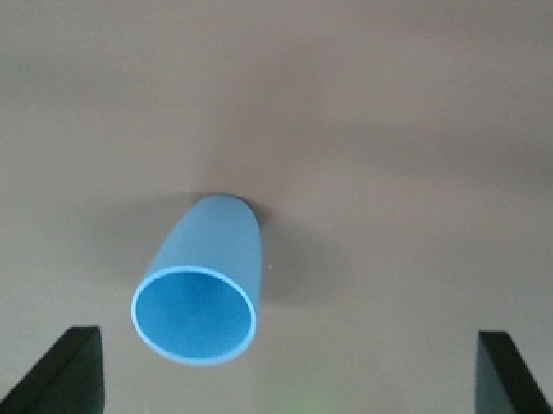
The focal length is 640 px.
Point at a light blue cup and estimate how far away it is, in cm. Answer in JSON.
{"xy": [196, 301], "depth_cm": 44.6}
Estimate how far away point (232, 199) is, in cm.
47.5
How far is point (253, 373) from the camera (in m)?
0.558
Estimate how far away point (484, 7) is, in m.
0.415
